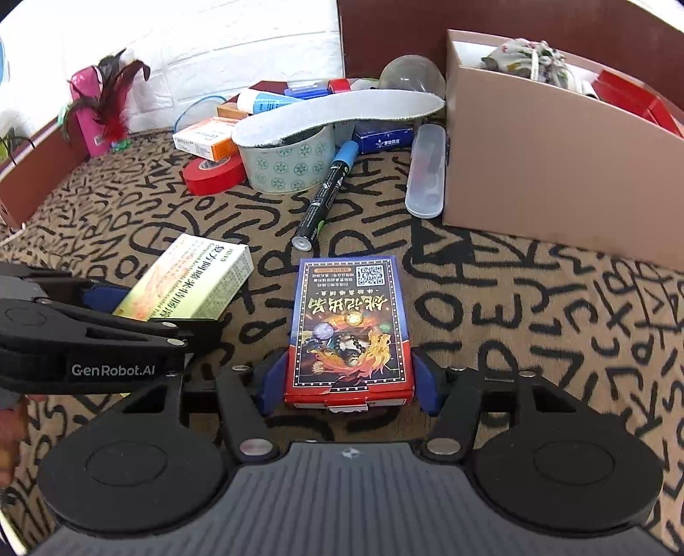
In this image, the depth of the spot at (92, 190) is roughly 346 millimeters.
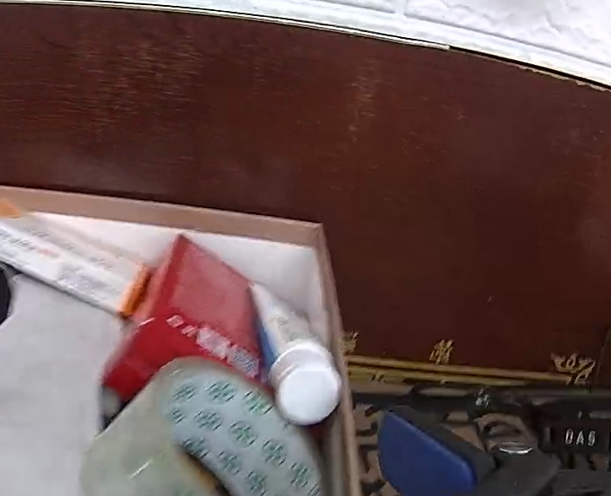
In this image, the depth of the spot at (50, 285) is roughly 325 millimeters.
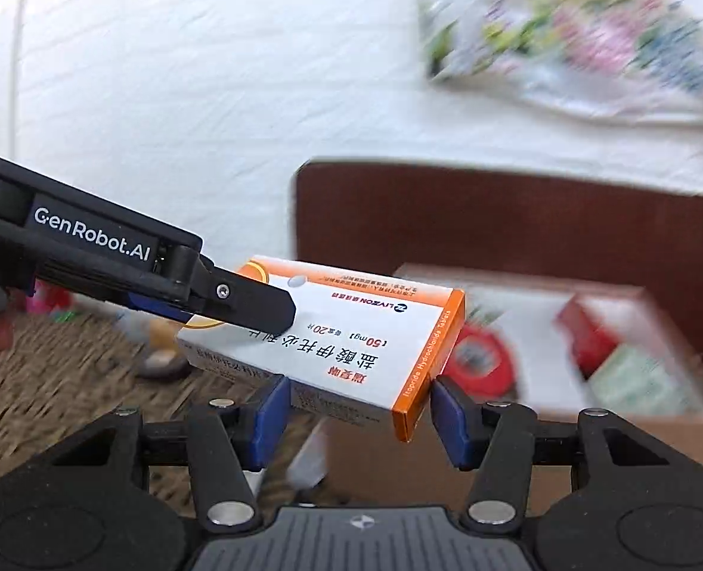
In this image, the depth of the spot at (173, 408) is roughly 444 millimeters.
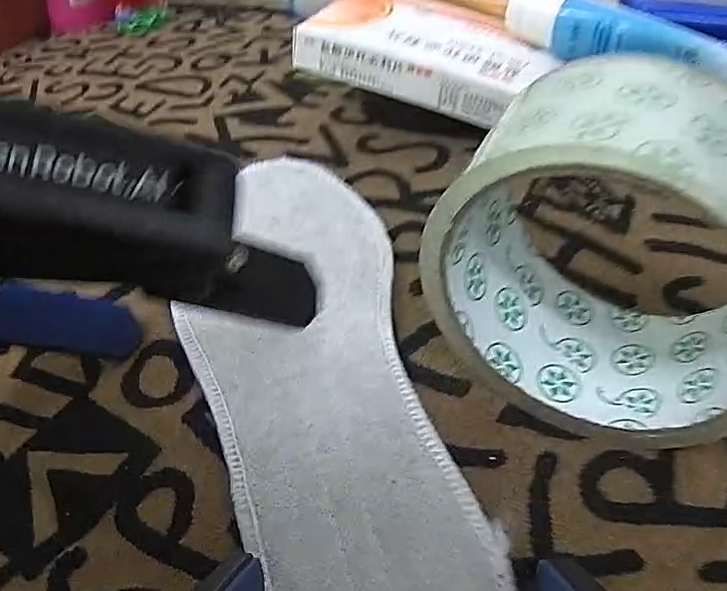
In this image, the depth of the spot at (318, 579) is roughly 142 millimeters.
